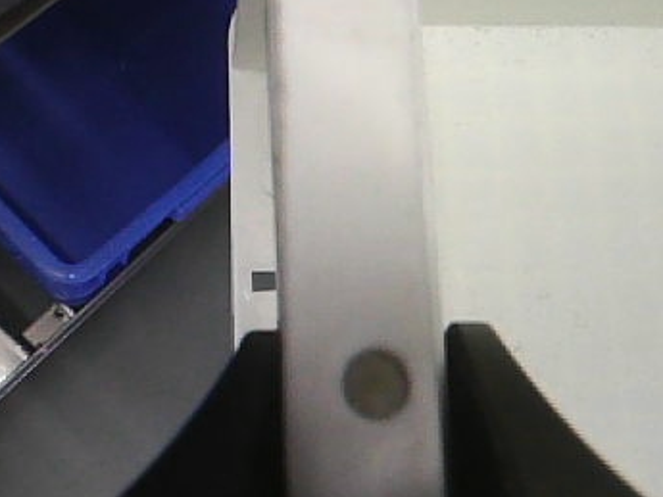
camera-to-point at x=152, y=108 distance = 112.4 cm
farther object (the point at x=45, y=438 | the point at x=425, y=204) = the point at x=45, y=438
the point at x=208, y=18 or the point at x=629, y=64 in front = the point at x=629, y=64
Distance (the point at x=343, y=426, the point at x=152, y=108) = 106.9 cm
Euclidean the point at x=162, y=70–the point at x=208, y=18 = 8.4 cm
